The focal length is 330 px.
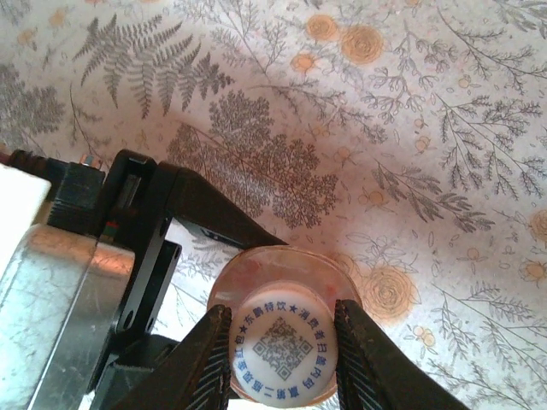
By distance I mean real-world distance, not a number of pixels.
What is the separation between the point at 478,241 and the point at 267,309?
0.24 metres

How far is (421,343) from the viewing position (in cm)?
25.8

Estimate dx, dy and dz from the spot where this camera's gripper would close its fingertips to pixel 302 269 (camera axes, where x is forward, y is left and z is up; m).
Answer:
(0.018, -0.007, 0.011)

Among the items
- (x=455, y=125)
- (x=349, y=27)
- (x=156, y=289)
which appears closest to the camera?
(x=156, y=289)

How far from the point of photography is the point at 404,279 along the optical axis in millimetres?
267

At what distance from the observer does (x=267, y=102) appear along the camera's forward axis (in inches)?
11.70

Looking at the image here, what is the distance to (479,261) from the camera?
26.5cm

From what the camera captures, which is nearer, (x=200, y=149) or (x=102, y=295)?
(x=102, y=295)

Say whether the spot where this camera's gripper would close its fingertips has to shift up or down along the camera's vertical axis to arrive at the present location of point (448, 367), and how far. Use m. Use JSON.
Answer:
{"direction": "down", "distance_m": 0.091}

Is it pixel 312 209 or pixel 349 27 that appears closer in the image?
pixel 312 209

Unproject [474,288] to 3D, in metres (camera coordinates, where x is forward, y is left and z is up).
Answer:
(0.262, -0.159, -0.064)

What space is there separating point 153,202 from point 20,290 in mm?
62

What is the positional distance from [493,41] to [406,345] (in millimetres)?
275

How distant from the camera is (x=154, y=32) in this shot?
315 millimetres

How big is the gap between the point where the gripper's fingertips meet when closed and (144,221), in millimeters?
70

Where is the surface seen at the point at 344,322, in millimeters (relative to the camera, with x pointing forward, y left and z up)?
(79, -17, -27)

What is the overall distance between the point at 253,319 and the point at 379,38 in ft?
0.98

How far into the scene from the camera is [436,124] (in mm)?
285

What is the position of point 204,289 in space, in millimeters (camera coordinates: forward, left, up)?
(274, 58, -67)

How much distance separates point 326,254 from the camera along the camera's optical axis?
0.896 ft

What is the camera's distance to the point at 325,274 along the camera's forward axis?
0.379ft

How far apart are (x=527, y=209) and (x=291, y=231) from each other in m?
0.20

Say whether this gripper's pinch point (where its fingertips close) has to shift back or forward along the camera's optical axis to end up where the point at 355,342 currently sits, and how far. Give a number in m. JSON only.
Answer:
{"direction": "back", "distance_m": 0.027}

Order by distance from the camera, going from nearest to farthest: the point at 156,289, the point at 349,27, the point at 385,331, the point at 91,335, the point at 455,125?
the point at 91,335
the point at 156,289
the point at 385,331
the point at 455,125
the point at 349,27

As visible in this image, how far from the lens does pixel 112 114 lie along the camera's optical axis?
304mm

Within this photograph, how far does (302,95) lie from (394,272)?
171 millimetres

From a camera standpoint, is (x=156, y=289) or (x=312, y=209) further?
(x=312, y=209)
